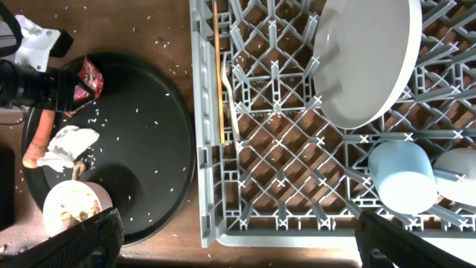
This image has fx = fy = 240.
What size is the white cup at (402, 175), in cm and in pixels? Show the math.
Real size: about 9.9 cm
Endpoints: (391, 141), (415, 212)
Size in pixels = sqrt((415 - 391)^2 + (212 - 141)^2) = 75 px
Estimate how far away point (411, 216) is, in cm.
36.5
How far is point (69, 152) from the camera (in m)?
0.470
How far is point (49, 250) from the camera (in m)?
0.061
